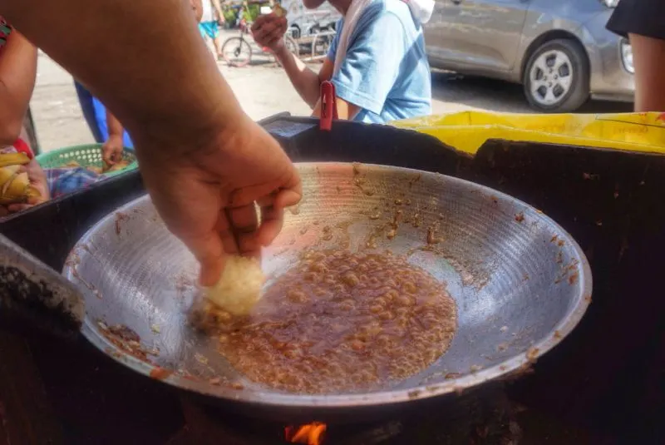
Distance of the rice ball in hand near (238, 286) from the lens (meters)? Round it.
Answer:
Approx. 0.85m.
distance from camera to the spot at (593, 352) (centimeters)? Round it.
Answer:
Approx. 110cm.
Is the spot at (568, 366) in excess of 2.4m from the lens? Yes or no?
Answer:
No.
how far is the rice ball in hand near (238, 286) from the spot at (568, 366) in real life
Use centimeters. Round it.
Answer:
Approx. 52cm.
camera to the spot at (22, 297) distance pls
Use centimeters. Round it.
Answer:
Approx. 65cm.
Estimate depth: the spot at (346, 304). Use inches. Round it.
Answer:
Approx. 34in.
